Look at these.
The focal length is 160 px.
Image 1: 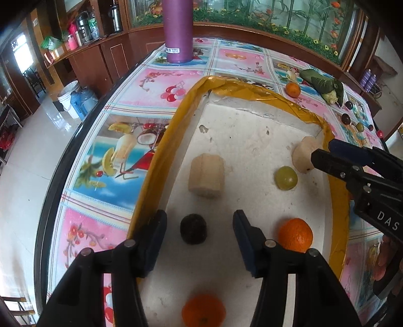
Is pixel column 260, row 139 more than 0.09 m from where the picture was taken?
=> Yes.
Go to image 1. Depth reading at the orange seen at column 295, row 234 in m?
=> 0.10 m.
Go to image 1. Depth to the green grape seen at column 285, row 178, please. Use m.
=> 0.14 m.
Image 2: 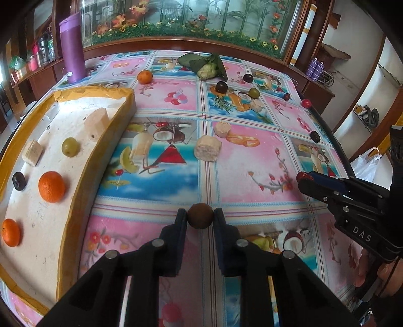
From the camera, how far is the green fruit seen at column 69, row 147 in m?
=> 0.14 m.
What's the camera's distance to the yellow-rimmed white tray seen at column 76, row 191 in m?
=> 0.10 m.
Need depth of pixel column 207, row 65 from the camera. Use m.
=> 0.29 m.
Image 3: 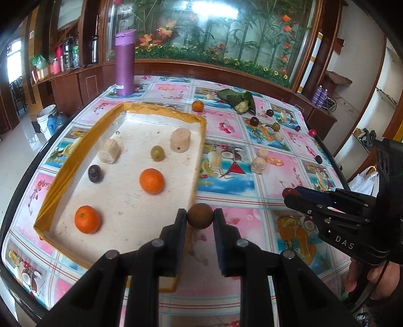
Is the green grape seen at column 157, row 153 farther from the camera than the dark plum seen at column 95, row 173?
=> Yes.
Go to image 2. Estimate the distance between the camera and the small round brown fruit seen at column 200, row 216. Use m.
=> 0.11 m.
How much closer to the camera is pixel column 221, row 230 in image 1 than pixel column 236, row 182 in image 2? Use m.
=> 0.04 m.
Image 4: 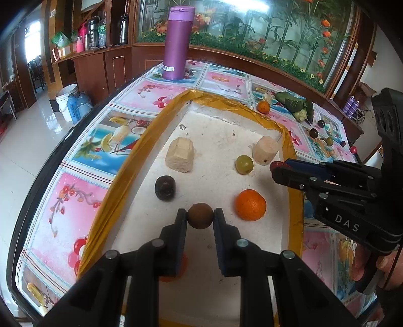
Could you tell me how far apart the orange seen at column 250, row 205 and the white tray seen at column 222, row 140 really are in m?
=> 0.12 m.
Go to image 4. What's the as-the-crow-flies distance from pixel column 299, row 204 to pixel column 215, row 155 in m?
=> 0.13 m.
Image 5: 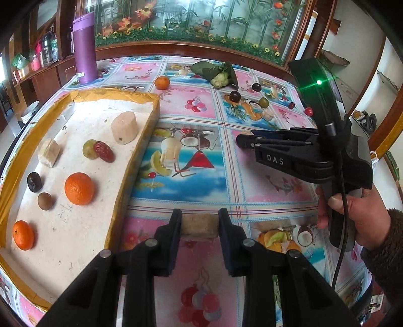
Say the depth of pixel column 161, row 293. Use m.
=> 0.10 m.
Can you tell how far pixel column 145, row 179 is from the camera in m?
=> 0.17 m.
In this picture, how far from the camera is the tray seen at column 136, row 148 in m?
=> 0.14 m.
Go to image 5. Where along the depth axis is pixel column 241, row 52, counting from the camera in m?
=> 0.92 m.
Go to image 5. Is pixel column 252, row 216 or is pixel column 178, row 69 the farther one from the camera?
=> Pixel column 178, row 69.
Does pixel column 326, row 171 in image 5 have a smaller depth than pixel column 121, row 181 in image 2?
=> Yes.
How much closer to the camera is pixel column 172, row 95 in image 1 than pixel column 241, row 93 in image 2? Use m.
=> 0.08 m.
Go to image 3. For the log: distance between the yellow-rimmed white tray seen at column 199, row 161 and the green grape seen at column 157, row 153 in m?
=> 0.07 m.
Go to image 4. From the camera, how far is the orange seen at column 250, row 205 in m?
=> 0.15 m.
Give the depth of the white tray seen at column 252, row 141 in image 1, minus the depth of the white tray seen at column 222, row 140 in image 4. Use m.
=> -0.06 m.
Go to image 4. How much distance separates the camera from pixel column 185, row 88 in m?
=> 0.33 m.
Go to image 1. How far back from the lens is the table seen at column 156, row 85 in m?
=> 0.23 m.
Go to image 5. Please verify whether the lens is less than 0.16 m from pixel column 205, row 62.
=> No.
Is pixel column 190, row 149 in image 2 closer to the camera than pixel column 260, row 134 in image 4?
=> Yes.
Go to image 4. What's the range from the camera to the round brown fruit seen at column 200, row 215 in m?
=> 0.11 m.
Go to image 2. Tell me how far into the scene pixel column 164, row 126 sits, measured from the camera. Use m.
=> 0.20 m.
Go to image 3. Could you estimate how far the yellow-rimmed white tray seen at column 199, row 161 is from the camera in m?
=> 0.22 m.
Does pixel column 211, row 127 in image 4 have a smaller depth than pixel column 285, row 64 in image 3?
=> Yes.
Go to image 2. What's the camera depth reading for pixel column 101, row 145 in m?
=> 0.13 m.
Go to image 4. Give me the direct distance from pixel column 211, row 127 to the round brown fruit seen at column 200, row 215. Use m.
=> 0.17 m.
